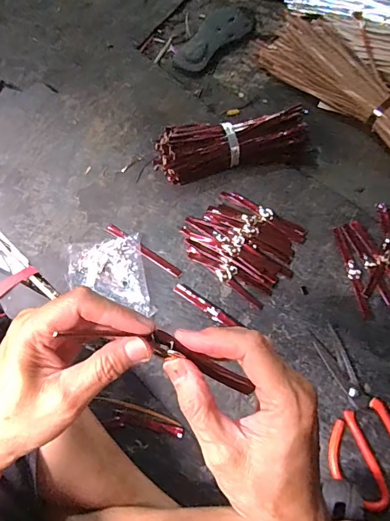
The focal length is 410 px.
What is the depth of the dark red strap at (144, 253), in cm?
65.9
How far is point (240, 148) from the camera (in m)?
0.663
